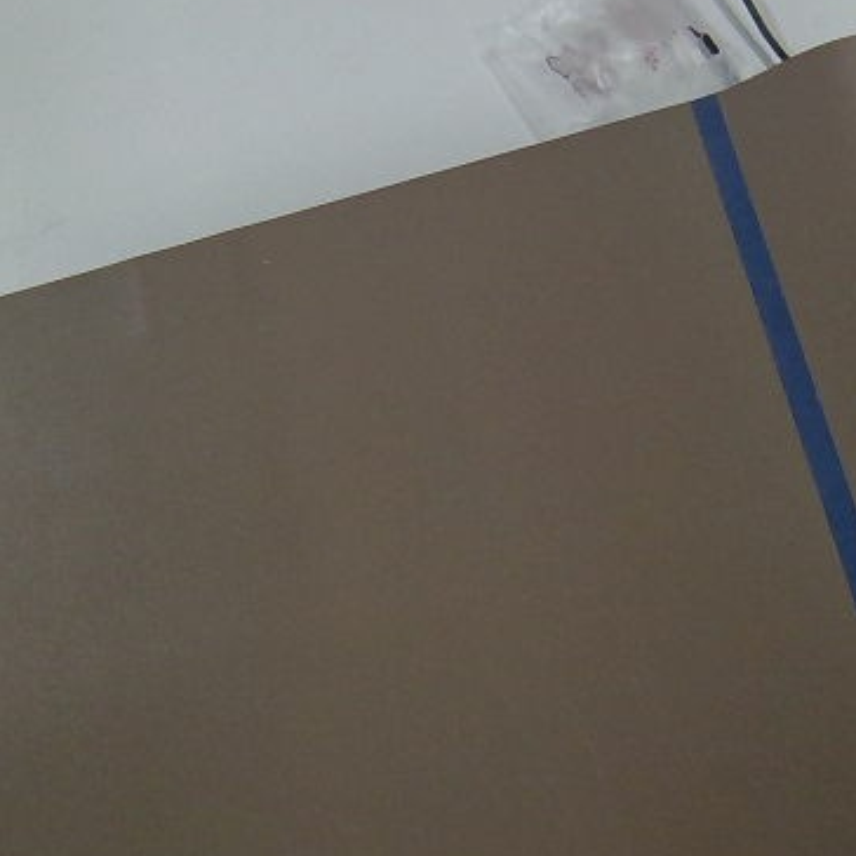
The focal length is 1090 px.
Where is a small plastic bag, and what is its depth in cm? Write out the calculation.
Position in the image: (607, 48)
Endpoints: (513, 99), (689, 10)
Size in pixels = √((689 − 513)² + (99 − 10)²) = 197 px
True size ≈ 10.0 cm
Depth = focal length × true size / size in pixels = 1090 × 10.0 / 197 = 55.3 cm
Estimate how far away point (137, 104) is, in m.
0.59
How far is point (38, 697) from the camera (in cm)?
39.1
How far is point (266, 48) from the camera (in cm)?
58.5
